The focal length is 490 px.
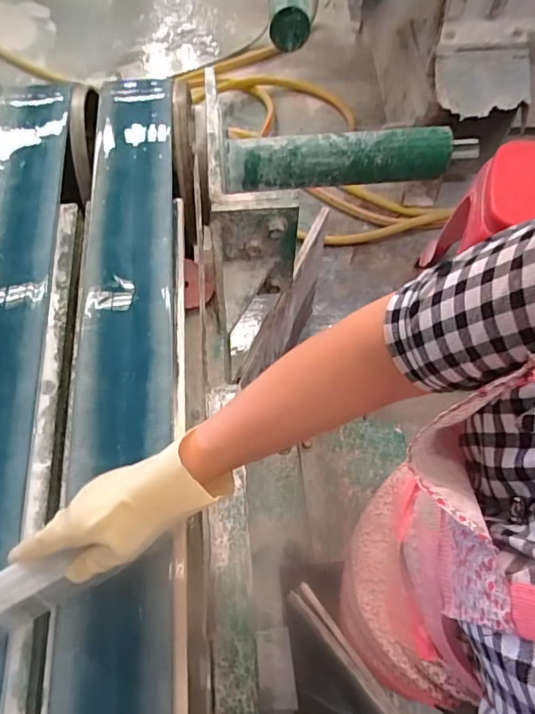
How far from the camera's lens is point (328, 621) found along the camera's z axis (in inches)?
20.10

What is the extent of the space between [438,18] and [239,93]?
0.817 meters

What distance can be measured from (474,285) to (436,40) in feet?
5.121

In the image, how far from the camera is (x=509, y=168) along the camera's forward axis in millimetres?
1214

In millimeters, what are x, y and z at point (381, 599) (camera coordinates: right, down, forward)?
(142, 307, 581)

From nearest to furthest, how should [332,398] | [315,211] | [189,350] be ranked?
[332,398] < [189,350] < [315,211]

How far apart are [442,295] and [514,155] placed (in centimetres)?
114.4

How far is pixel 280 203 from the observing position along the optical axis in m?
0.770

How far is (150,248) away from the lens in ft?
2.237

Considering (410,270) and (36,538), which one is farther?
(410,270)

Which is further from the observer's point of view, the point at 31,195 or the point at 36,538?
the point at 31,195

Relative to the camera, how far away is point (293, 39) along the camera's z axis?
3.858ft

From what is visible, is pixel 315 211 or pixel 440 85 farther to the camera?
pixel 315 211

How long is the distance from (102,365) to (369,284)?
1.160 metres

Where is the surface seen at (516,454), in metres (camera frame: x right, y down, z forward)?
(0.131, 0.054, 0.257)

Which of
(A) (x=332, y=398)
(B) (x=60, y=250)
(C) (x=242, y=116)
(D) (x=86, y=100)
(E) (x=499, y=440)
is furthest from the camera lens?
(C) (x=242, y=116)

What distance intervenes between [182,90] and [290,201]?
0.284 meters

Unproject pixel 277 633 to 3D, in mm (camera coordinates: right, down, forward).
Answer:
(16, 452, 739)

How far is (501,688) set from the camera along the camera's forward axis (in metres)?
0.225

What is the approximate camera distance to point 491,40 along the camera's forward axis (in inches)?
61.33

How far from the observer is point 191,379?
74.4cm

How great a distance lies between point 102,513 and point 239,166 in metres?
0.730

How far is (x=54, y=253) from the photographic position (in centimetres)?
67.7
